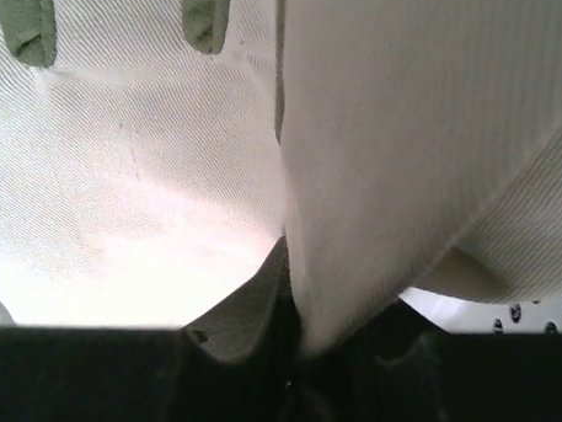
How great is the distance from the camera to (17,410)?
0.032 metres

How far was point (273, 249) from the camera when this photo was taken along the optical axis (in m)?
0.131

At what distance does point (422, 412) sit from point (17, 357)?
30 millimetres

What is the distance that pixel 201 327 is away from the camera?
0.081m

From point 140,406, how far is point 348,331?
0.054 metres

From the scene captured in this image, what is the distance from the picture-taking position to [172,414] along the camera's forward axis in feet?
0.117

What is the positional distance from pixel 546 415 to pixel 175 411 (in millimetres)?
25

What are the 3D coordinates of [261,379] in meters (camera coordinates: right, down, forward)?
(-0.002, 0.020, 0.059)

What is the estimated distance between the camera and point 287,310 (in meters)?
0.094

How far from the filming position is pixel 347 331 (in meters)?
0.082

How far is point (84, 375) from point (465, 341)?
0.025 meters

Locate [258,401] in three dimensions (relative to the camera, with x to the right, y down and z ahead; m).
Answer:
(-0.002, 0.022, 0.058)

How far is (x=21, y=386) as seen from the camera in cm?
3.3

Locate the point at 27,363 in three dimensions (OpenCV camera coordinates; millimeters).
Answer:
(-17, 10, 34)

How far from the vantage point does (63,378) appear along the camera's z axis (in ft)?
0.108

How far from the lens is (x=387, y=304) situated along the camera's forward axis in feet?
0.289
